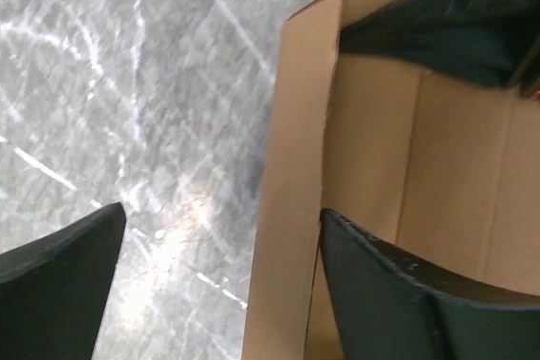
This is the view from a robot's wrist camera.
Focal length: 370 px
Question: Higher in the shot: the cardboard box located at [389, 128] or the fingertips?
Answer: the cardboard box located at [389, 128]

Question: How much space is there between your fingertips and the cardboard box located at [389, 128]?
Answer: 0.132 meters

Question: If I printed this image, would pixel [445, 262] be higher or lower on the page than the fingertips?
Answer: lower

